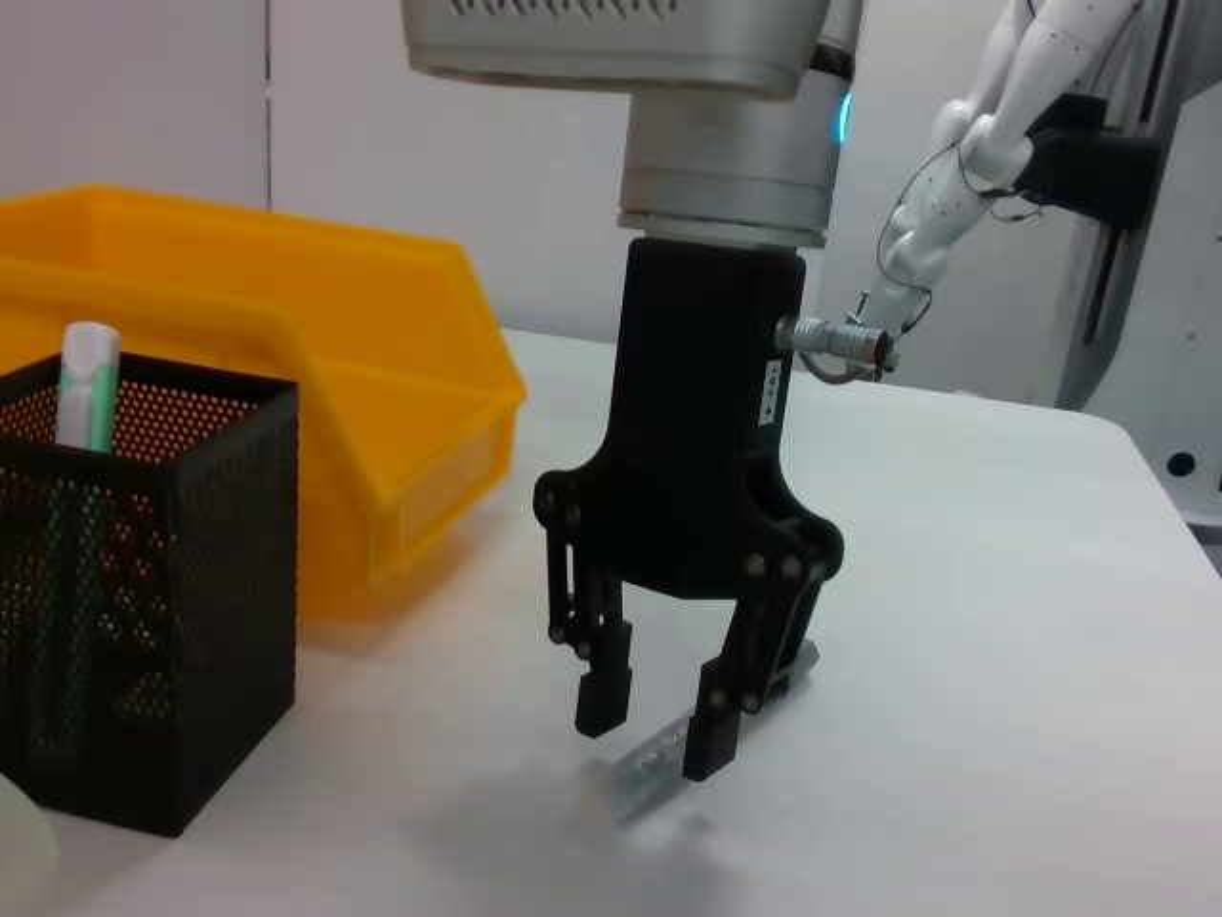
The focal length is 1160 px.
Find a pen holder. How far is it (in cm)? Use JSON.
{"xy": [149, 554], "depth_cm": 28.5}
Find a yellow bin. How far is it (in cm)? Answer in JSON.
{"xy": [384, 329], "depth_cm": 50.3}
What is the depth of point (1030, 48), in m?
1.731
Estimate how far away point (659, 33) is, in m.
0.235
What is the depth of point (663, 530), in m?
0.299
